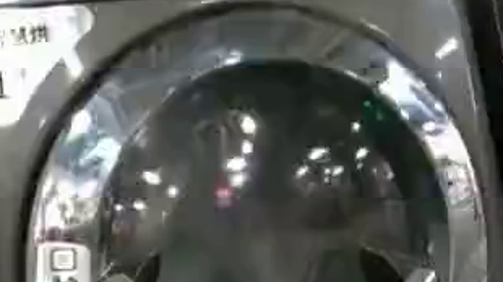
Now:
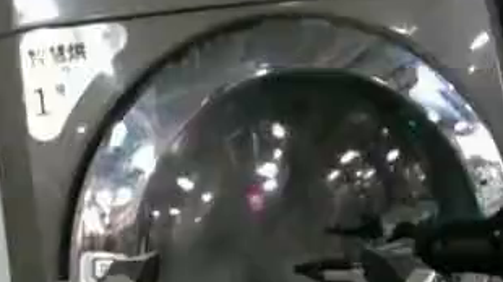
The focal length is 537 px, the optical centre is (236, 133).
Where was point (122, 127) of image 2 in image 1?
[84, 114]
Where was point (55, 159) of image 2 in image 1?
[14, 146]
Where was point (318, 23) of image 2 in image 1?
[292, 14]
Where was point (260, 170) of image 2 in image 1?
[228, 164]
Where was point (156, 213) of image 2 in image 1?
[119, 206]
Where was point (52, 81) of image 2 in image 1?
[12, 64]
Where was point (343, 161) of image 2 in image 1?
[312, 157]
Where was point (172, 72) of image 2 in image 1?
[139, 59]
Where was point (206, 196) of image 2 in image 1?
[172, 190]
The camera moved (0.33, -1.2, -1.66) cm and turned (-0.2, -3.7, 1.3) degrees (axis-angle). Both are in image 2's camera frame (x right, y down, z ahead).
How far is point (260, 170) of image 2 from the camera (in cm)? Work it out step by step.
In image 1: (228, 164)
Lens distortion: small
Without the rotation = (228, 164) rotated by (0.2, 3.7, -1.3) degrees = (263, 162)
Disparity in y = 162 - 170 = -8 px, too small to triangulate
Estimated depth: about 62.4 cm
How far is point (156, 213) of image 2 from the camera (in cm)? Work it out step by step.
In image 1: (119, 206)
Lens distortion: small
Without the rotation = (119, 206) rotated by (0.2, 3.7, -1.3) degrees = (157, 205)
Disparity in y = 205 - 213 = -8 px, too small to triangulate
Estimated depth: about 59.3 cm
